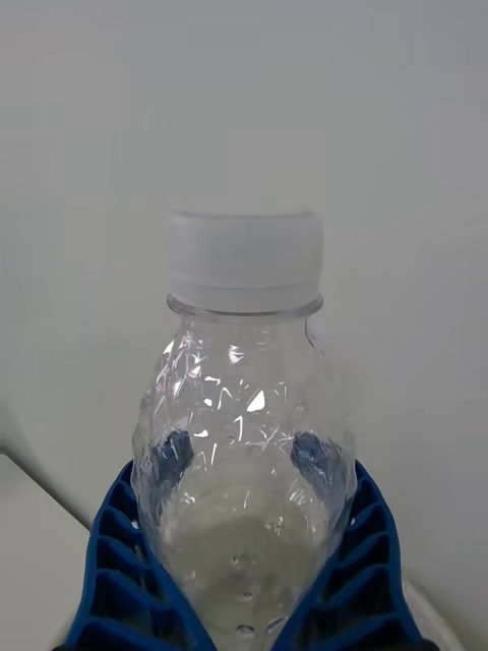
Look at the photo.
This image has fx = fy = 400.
As far as I can tell, the point at x=385, y=247 is 0.170 m from the camera.
As far as I can tell, the point at x=123, y=82 is 0.219 m from the camera.
As far as I can tell, the point at x=68, y=400 is 0.424 m from the camera.
As far as I can tell, the point at x=219, y=8 is 0.172 m from the camera.
As far as I can tell, the point at x=336, y=39 is 0.151 m from the camera.
